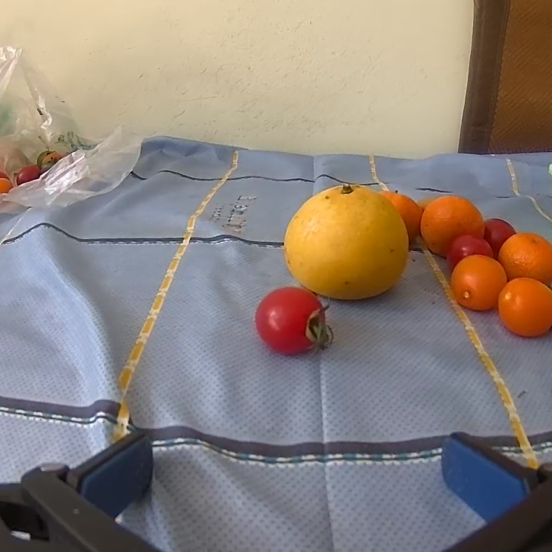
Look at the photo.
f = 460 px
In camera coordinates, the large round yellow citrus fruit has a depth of two hundred nine millimetres.
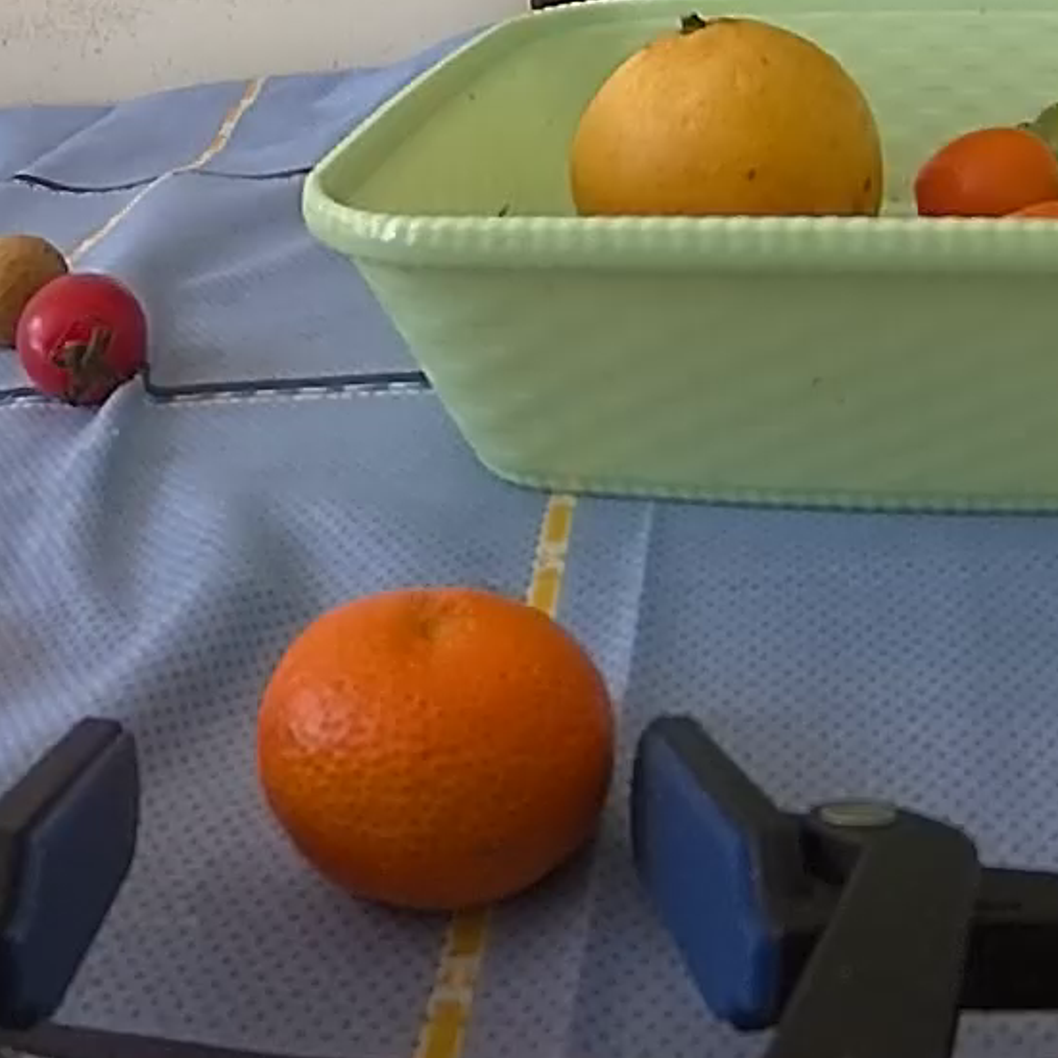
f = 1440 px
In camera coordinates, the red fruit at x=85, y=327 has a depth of two hundred ninety-two millimetres.
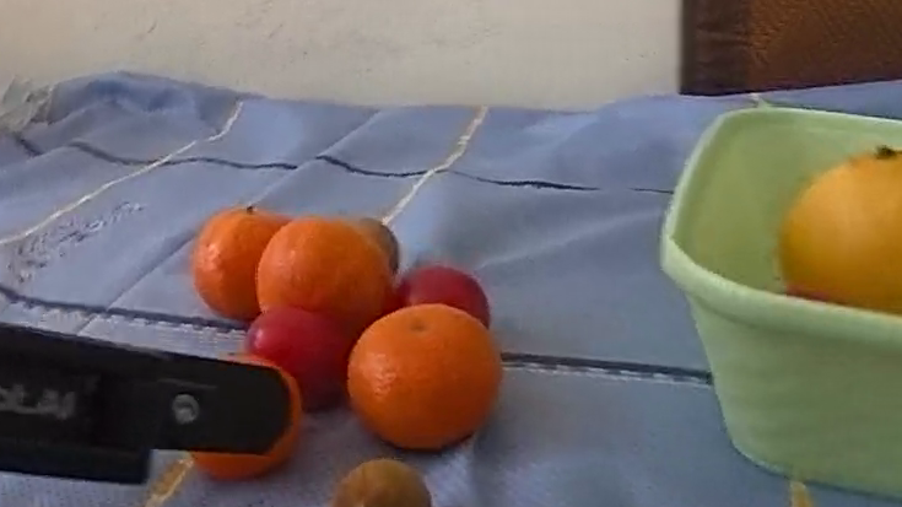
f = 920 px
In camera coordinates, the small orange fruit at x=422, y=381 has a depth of two hundred fifteen millimetres.
